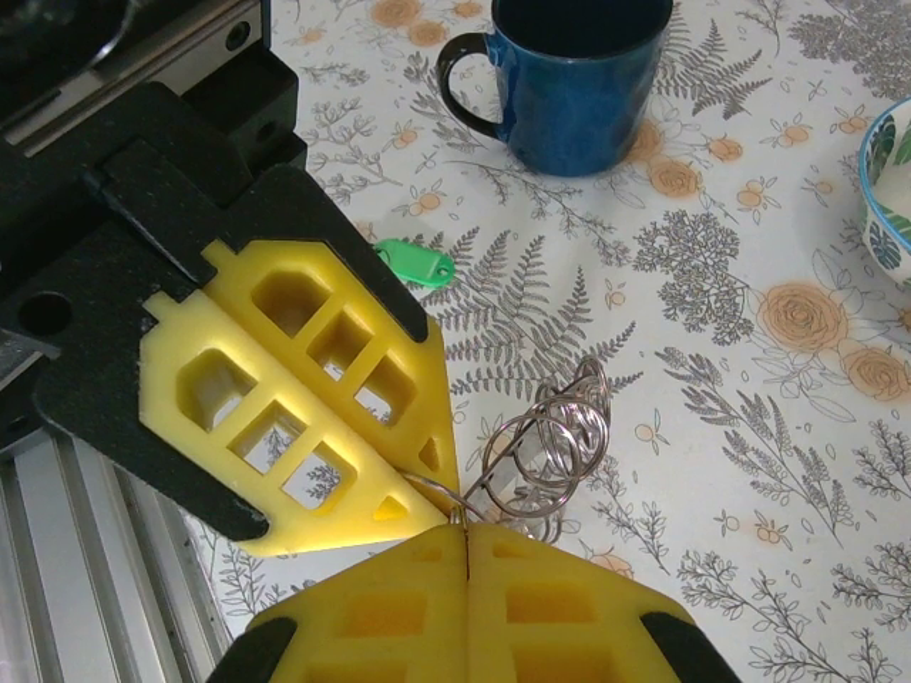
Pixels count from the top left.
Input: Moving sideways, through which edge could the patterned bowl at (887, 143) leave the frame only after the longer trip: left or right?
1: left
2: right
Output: 1
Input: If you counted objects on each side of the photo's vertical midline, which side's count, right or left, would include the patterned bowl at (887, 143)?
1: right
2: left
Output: 1
